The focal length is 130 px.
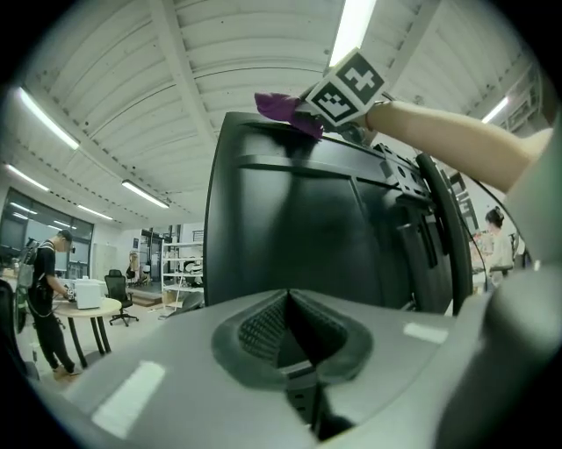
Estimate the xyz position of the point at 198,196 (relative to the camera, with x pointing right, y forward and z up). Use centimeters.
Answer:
(-201.3, 278.8, 60.8)

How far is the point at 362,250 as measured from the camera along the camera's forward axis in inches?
8.65

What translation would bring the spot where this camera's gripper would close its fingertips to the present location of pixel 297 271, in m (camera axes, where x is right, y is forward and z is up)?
(0.012, 0.072, -0.017)

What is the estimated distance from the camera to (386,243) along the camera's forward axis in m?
0.241

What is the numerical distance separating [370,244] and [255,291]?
8.72 inches

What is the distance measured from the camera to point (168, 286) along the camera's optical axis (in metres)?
2.834

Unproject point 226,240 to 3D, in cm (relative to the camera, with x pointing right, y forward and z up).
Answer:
(-7.9, 17.7, -2.6)

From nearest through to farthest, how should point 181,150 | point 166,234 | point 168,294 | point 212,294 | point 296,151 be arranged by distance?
point 212,294, point 296,151, point 181,150, point 168,294, point 166,234

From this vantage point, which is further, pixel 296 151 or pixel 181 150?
pixel 181 150

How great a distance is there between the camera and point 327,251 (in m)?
0.203

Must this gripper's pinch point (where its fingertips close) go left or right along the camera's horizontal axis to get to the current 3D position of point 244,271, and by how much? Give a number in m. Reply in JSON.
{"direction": "left", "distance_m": 0.060}

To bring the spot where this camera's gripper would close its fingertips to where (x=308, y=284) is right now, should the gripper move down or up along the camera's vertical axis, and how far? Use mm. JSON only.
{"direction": "down", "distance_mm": 37}

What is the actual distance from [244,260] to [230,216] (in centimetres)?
6.8

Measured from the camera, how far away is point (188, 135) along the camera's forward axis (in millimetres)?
1323

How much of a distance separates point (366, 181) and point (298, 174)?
0.609 feet

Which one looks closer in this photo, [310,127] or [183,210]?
[310,127]

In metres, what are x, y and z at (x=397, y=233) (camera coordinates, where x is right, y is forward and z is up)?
(0.276, 0.261, -0.027)

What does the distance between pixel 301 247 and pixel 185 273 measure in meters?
4.243

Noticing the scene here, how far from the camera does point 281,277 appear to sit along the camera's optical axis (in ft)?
0.572

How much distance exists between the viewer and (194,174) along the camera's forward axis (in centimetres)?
206.0

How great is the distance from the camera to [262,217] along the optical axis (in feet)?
0.648

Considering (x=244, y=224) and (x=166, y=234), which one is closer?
(x=244, y=224)

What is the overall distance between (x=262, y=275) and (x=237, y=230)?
0.239 feet

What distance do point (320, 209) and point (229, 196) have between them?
0.152 m

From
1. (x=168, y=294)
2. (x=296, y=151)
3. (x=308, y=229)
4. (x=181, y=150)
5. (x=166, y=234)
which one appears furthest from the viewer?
(x=166, y=234)

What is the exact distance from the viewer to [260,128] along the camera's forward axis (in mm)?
268

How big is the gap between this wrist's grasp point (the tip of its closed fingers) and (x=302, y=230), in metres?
0.106
